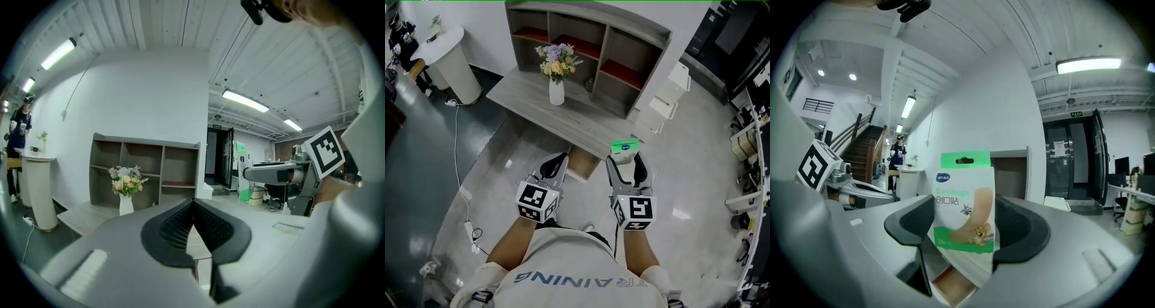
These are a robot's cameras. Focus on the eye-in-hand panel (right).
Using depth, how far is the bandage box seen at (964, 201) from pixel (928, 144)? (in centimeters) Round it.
187 cm
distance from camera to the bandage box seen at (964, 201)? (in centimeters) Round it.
9 cm
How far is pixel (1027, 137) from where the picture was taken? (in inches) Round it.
21 in
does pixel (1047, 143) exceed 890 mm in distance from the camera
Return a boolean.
true
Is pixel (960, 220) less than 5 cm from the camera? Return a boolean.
false
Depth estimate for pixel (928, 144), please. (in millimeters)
1797 mm
